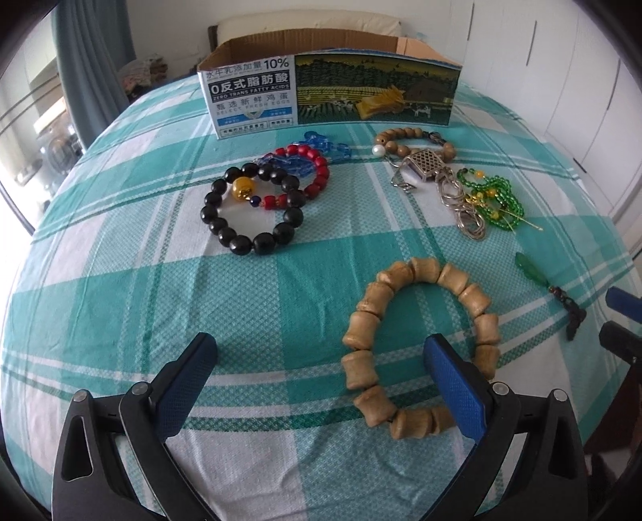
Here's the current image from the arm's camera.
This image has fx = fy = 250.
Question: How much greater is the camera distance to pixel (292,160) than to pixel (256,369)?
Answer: In this image, pixel (292,160) is behind pixel (256,369) by roughly 0.073 meters.

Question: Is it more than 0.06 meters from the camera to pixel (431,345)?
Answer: Yep

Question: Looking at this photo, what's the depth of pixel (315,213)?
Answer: Seen from the camera, pixel (315,213) lies at a depth of 0.158 meters.

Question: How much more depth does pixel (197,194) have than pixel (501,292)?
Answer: The distance from the camera to pixel (197,194) minus the distance to pixel (501,292) comes out to 0.048 meters.

